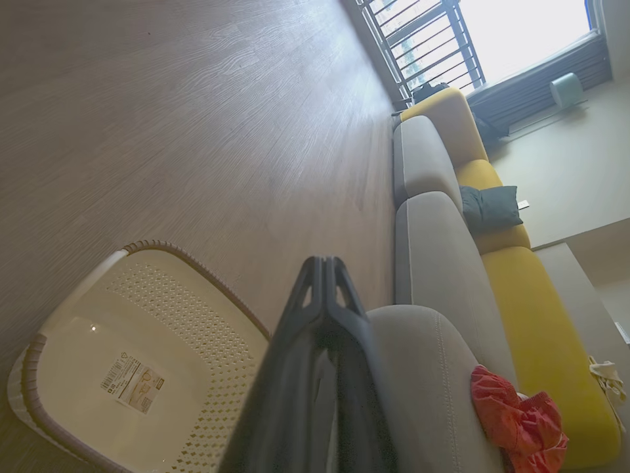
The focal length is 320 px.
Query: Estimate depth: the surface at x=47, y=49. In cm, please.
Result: 53.1
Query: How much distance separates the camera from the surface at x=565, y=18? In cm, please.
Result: 269.7
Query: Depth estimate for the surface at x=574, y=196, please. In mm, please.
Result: 2141
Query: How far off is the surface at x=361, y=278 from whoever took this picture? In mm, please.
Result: 1230
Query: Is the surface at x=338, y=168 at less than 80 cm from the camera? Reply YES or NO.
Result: NO
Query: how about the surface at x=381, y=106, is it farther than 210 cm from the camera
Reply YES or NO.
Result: YES
